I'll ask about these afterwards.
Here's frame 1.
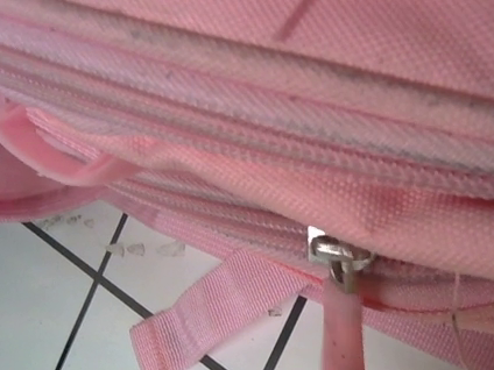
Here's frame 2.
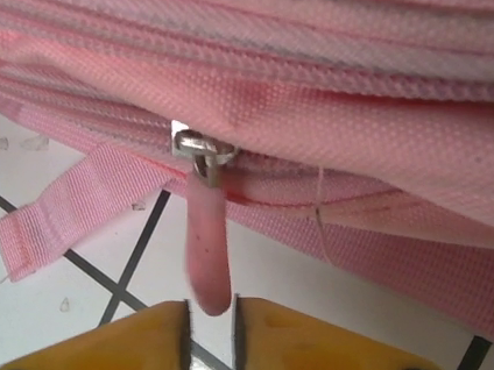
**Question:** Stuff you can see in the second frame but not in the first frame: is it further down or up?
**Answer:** down

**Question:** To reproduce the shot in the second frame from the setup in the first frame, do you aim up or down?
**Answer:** down

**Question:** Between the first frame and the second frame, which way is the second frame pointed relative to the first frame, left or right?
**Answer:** right

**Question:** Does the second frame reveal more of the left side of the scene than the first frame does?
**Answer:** no

